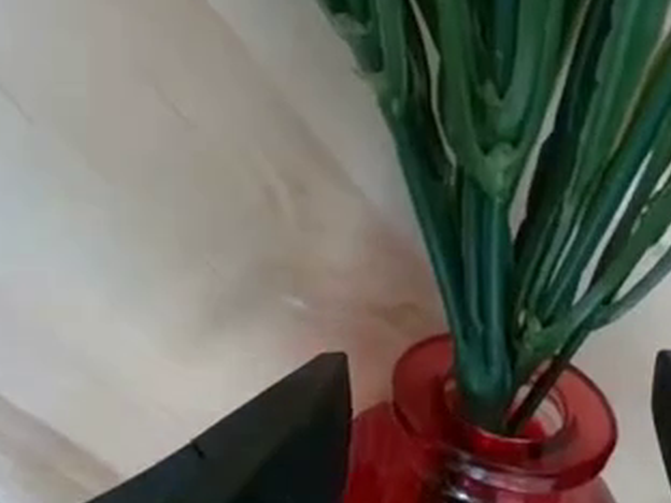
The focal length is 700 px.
What depth does the camera see the red vase seen at (469, 499) at in mm? Just the number.

100

Which of the spot at pixel (330, 312) and the spot at pixel (502, 254) is at the front, depth-wise?

spot at pixel (502, 254)

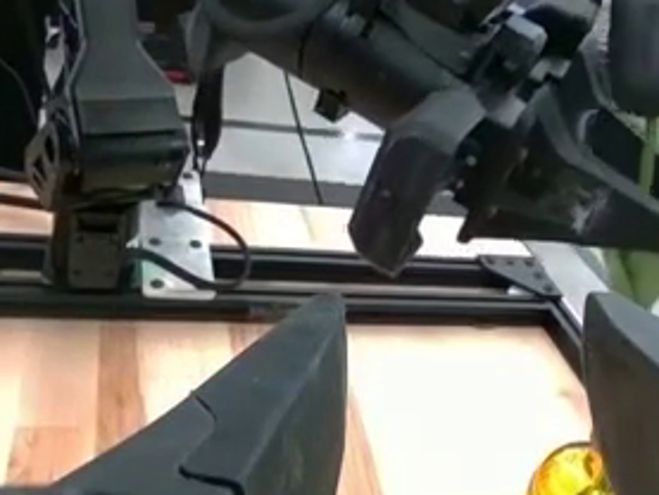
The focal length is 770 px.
What depth does the camera see the spot at pixel (189, 403) at in mm? Just the number.

74

Which of the spot at pixel (262, 143) and the spot at pixel (576, 153) is at the front, depth-wise?

spot at pixel (576, 153)

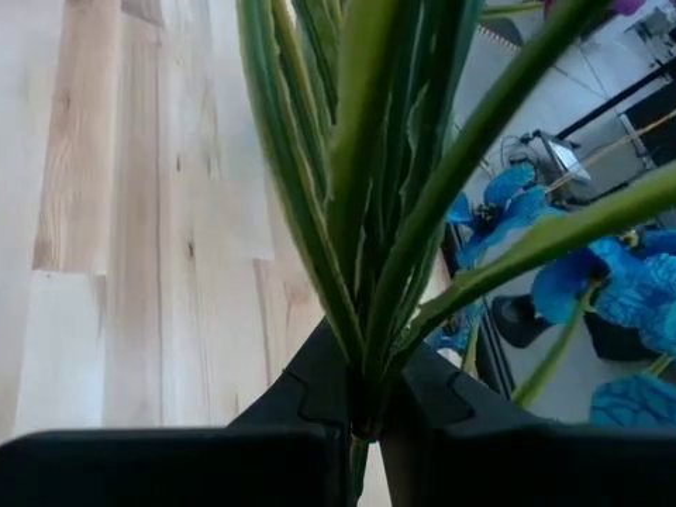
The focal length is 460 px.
What depth does the camera see the spot at pixel (614, 141) at in mm? Just the number.

3229

Which of the spot at pixel (197, 41) and the spot at pixel (461, 35) is at the front, depth-wise?

spot at pixel (461, 35)

